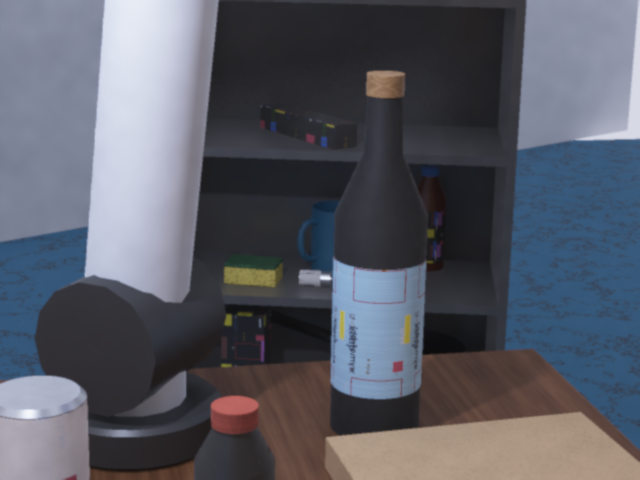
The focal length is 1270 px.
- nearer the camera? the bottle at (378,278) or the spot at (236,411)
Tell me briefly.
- The spot at (236,411), I think.
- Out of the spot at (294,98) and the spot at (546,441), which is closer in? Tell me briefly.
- The spot at (546,441) sits closer.
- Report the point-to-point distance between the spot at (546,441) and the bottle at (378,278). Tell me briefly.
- It comes to 18.3 cm.
